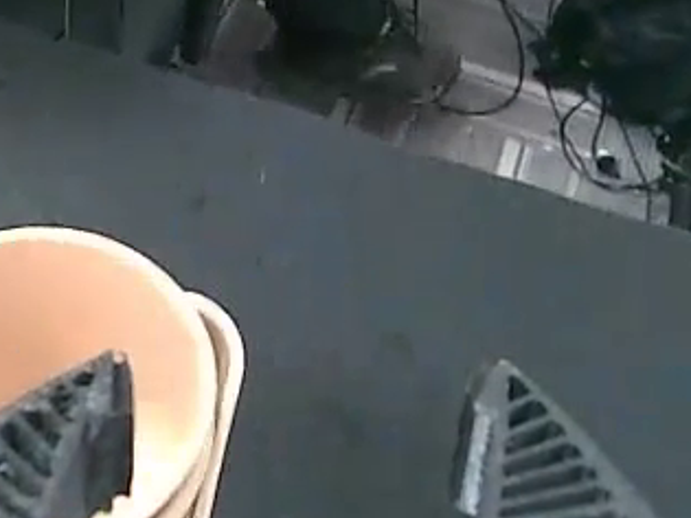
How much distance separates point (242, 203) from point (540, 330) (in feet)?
0.411

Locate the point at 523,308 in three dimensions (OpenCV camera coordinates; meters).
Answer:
(0.068, 0.019, 0.403)

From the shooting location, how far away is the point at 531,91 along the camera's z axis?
1.321 m

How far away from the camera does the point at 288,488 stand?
1.176ft

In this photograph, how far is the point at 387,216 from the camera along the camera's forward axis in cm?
41.2

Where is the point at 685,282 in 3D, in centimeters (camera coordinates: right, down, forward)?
(13.1, 0.8, 41.8)

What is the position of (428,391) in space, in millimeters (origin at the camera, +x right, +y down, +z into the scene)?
(30, 49, 382)

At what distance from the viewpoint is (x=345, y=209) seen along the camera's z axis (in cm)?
41.0

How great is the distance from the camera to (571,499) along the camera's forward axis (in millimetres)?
102

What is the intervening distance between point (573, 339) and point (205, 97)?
0.584 ft

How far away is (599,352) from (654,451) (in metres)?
0.039

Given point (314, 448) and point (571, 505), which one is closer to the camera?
point (571, 505)

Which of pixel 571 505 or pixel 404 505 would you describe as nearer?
pixel 571 505

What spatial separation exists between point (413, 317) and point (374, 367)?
0.088ft

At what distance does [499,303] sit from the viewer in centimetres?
40.2

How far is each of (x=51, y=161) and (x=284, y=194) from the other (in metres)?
0.098

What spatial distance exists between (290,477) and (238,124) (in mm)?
151

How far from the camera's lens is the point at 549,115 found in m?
1.306

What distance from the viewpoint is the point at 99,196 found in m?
0.395

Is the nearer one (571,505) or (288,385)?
(571,505)

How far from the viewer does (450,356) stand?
0.390 meters
